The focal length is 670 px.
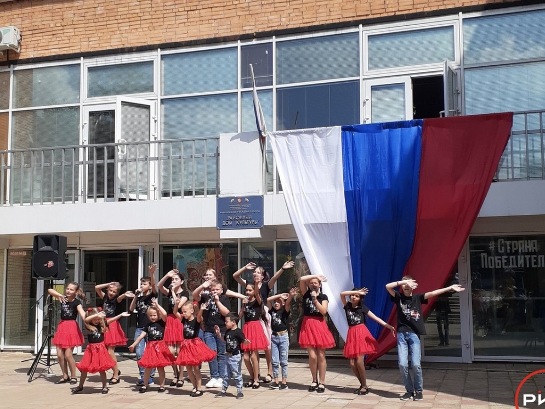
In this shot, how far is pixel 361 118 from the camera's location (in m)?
12.8

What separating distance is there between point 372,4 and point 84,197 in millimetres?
6798

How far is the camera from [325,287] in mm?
10667

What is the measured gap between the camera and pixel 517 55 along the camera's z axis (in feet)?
40.4

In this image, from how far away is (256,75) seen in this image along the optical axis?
1357 cm

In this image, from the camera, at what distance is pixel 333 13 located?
13.3 metres

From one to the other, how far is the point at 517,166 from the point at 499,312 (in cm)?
253

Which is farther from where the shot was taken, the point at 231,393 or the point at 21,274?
the point at 21,274

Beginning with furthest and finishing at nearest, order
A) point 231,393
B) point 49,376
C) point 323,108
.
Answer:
point 323,108
point 49,376
point 231,393

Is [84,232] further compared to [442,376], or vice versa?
[84,232]

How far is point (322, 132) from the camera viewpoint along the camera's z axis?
440 inches

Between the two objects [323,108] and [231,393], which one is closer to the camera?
[231,393]

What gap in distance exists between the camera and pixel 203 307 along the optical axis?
30.3 feet

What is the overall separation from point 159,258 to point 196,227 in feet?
5.44

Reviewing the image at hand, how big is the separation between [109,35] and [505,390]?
1059 cm

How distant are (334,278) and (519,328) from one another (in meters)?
3.53

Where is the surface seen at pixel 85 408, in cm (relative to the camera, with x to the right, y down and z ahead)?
(-232, 253, 831)

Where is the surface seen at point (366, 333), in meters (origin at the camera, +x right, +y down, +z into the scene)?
(1.26, 1.72, 9.02)

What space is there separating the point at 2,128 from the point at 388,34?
8.71m

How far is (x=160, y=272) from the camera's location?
13.5 metres

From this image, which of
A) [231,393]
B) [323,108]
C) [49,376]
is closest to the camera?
[231,393]

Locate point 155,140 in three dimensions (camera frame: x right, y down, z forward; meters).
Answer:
(-2.38, -1.31, 13.70)

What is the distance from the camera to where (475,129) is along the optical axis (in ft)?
34.5
